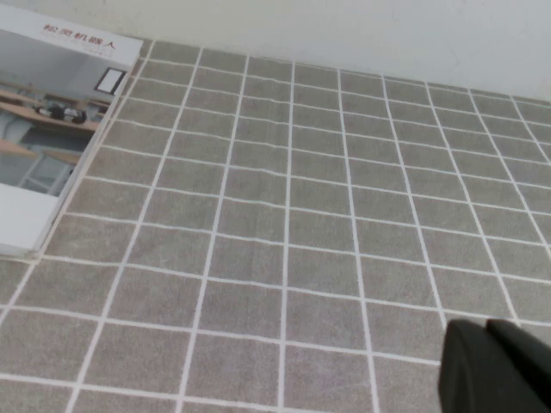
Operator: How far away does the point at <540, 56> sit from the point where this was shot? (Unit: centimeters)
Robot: 58.2
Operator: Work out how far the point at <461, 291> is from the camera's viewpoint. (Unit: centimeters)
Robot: 35.2
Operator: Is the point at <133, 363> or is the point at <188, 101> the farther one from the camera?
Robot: point at <188, 101>
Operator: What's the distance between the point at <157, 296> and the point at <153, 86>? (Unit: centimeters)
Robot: 24.6
